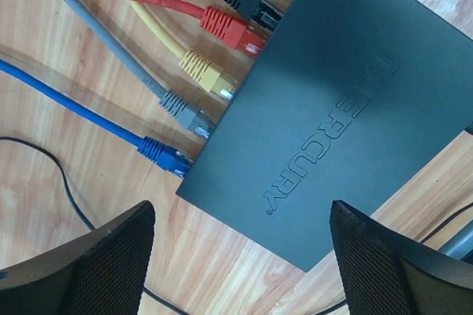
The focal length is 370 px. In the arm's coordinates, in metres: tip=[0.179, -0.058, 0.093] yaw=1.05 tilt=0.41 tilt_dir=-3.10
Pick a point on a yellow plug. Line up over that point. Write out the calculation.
Yellow plug: at (208, 74)
Where the gripper would land: (266, 146)
Error right in the image ≈ -0.033 m
Error up in the image ≈ 0.034 m
Image right, in the arm's axes = (cos(yaw), sin(yaw)) = (cos(1.05), sin(1.05)) = (0.498, 0.867)
Image up, in the arm's axes = (-sin(yaw), cos(yaw)) = (-0.867, 0.498)
Move = error right × image right + error up × image up = -0.033 × (0.498, 0.867) + 0.034 × (-0.867, 0.498) = (-0.046, -0.012) m
Goal = tip + move = (0.179, -0.058) + (-0.046, -0.012) = (0.133, -0.070) m
Distance to move = √((-0.046)² + (-0.012)²) = 0.048 m
Lined up already (within 0.02 m)? 0.048 ≥ 0.02, so no
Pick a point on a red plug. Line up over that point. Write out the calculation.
Red plug: at (227, 27)
Where the gripper would land: (266, 146)
Error right in the image ≈ -0.022 m
Error up in the image ≈ 0.059 m
Image right, in the arm's axes = (cos(yaw), sin(yaw)) = (cos(1.05), sin(1.05)) = (0.498, 0.867)
Image up, in the arm's axes = (-sin(yaw), cos(yaw)) = (-0.867, 0.498)
Move = error right × image right + error up × image up = -0.022 × (0.498, 0.867) + 0.059 × (-0.867, 0.498) = (-0.062, 0.010) m
Goal = tip + move = (0.179, -0.058) + (-0.062, 0.010) = (0.117, -0.048) m
Distance to move = √((-0.062)² + 0.010²) = 0.063 m
Lined up already (within 0.02 m)? 0.063 ≥ 0.02, so no
